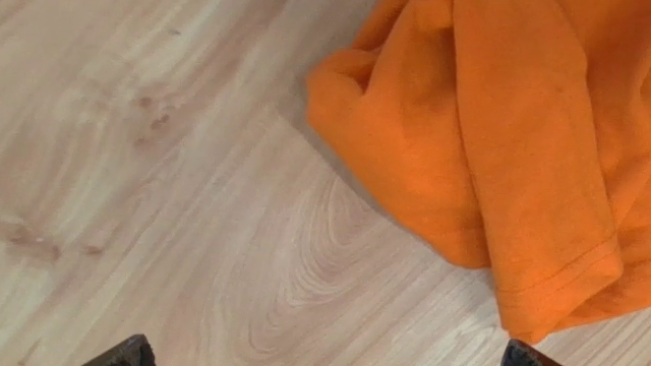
end effector lateral offset to the orange cloth seen at (x=619, y=85): 0.115 metres right
remaining TCP advance to the orange cloth seen at (x=619, y=85): 0.143 metres
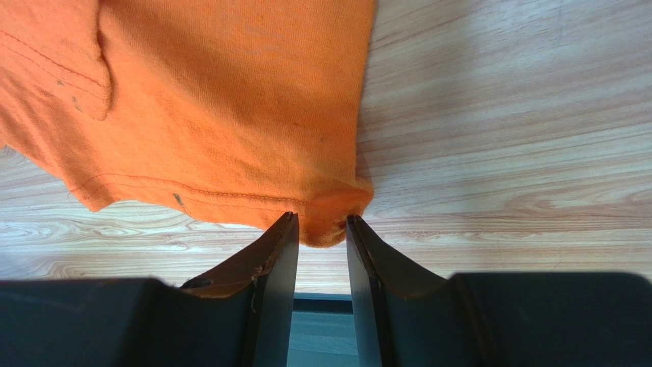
end effector lateral offset to the orange cloth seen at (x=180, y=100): 0.056 metres left
remaining TCP advance to the orange cloth: 0.027 metres
